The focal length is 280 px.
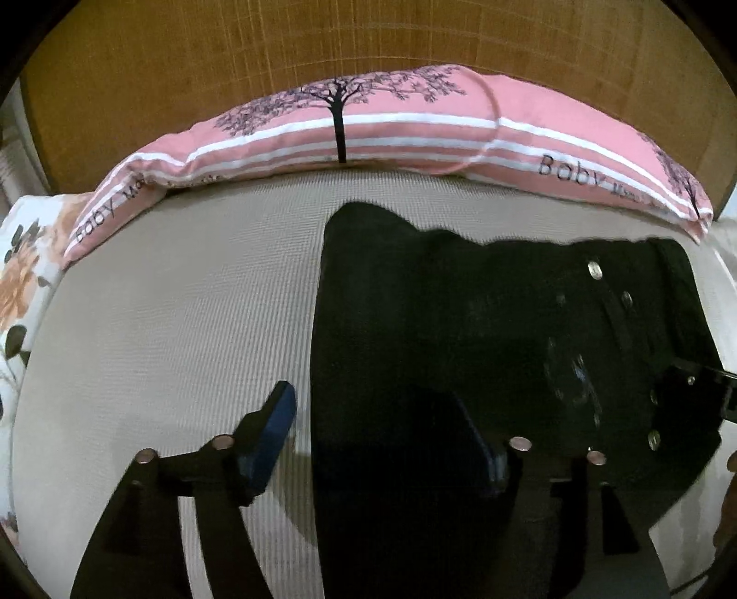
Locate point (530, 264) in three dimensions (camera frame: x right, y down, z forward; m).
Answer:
(0.092, -0.027, 0.144)

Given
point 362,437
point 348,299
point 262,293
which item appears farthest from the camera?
point 262,293

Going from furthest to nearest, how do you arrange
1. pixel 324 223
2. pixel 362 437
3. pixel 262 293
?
1. pixel 324 223
2. pixel 262 293
3. pixel 362 437

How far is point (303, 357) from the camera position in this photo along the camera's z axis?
6.19 inches

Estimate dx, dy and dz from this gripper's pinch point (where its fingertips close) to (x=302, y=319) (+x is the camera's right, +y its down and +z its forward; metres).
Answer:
(-0.041, -0.030, 0.040)

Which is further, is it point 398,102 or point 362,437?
point 398,102

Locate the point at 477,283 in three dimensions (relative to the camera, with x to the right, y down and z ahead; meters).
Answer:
(0.056, -0.015, 0.141)

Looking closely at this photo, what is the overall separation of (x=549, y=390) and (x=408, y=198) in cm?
18.9

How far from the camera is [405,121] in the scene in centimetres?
20.0

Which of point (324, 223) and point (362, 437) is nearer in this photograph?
point (362, 437)

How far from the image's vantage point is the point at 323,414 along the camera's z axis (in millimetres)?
110

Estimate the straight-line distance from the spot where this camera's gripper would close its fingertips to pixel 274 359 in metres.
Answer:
0.06

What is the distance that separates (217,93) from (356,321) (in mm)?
459

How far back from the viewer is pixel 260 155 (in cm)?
21.8

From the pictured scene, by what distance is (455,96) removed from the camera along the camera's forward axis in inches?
7.60

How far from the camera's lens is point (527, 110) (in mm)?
189

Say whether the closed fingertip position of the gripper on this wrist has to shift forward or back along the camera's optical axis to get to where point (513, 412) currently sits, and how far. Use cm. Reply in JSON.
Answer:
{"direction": "back", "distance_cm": 2.1}

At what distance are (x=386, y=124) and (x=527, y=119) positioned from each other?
0.446 ft

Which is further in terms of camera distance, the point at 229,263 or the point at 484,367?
the point at 229,263

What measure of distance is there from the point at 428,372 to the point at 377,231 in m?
0.08

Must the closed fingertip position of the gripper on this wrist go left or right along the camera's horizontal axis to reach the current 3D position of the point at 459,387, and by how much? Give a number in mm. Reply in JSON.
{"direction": "right", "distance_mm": 39}

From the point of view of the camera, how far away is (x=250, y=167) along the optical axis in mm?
229

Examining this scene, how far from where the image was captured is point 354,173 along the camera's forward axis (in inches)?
10.01

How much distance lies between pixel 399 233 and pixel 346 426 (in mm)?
101

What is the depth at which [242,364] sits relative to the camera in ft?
0.51

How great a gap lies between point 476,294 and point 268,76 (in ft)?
1.40

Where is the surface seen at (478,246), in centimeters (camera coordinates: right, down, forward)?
(6.3, -3.8, 15.2)
